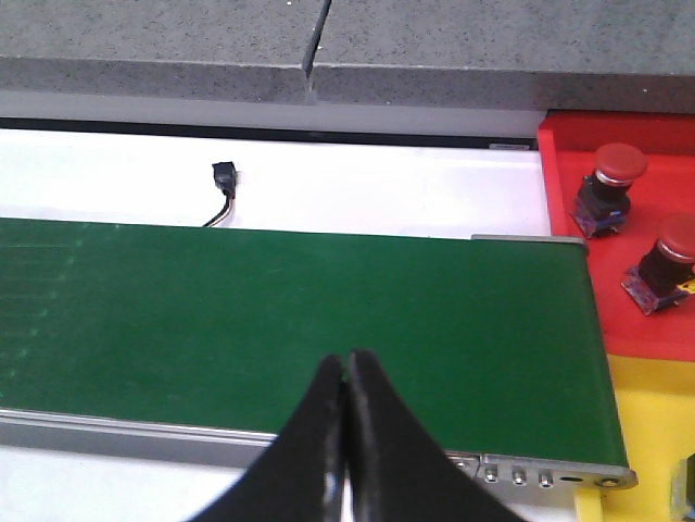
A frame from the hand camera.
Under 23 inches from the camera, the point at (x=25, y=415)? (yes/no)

Yes.

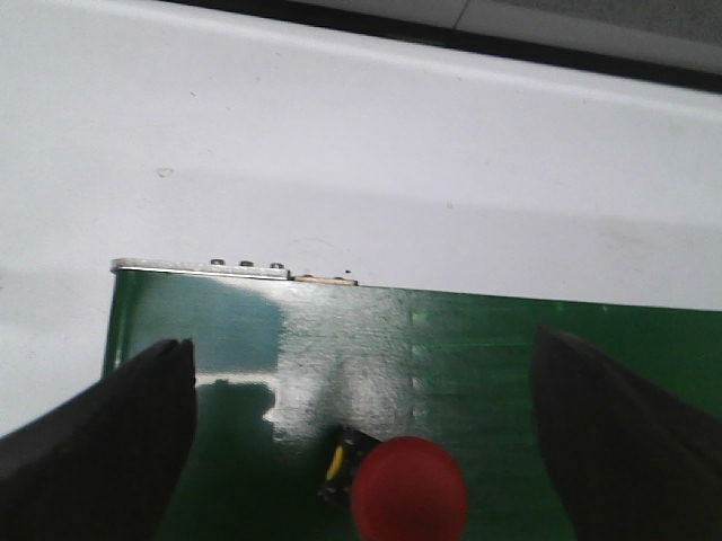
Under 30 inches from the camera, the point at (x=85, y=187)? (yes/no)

Yes.

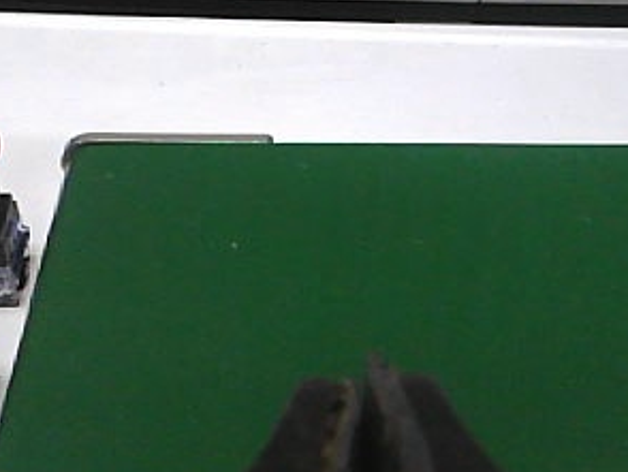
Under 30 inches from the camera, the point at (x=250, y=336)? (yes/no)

Yes.

